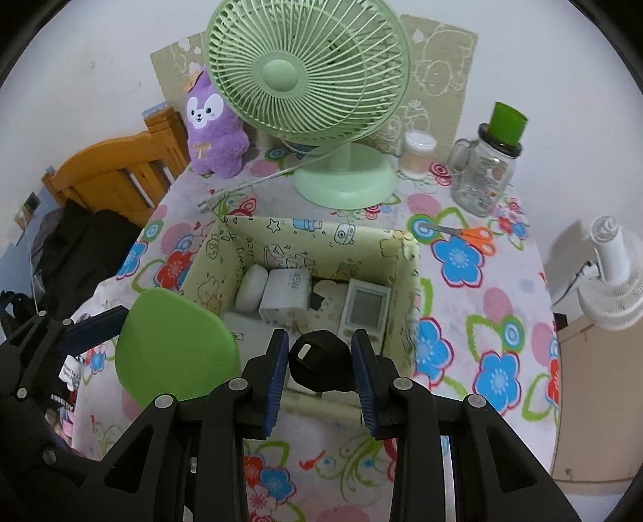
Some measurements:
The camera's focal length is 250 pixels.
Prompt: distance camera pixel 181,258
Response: It's 33.2 cm away.

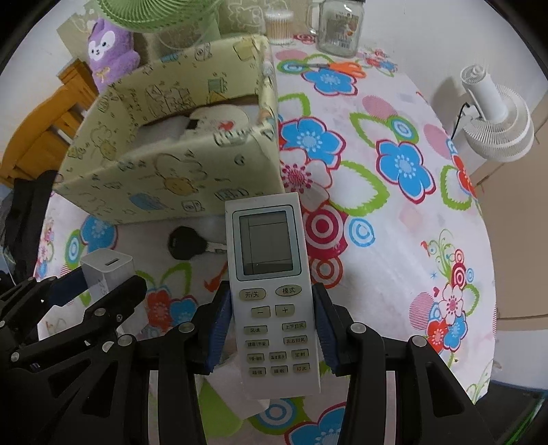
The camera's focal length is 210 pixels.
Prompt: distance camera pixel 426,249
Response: It's 16.7 cm away.

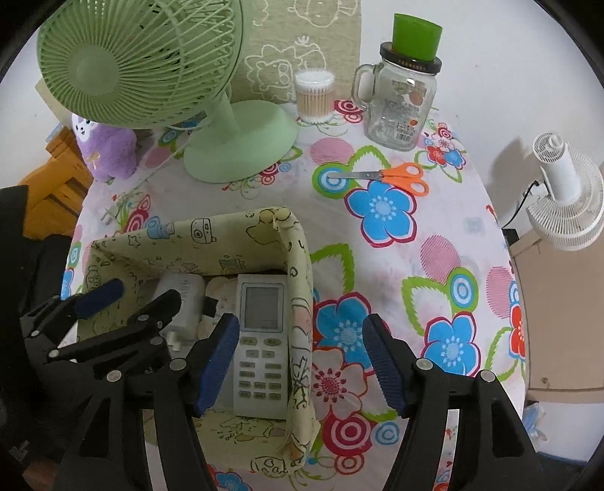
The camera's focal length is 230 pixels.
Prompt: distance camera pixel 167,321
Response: It's 12.7 cm away.

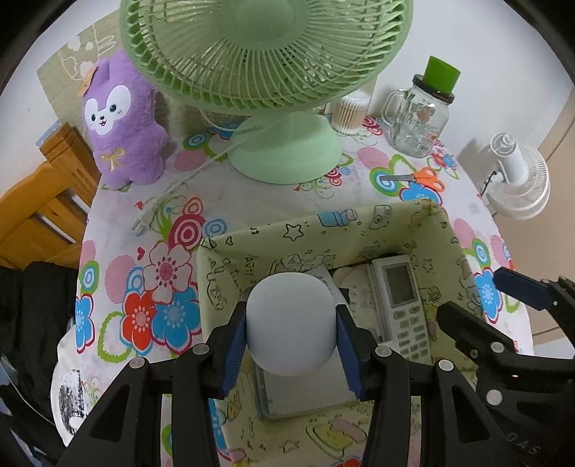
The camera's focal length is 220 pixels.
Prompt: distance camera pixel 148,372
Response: It's 6.2 cm away.

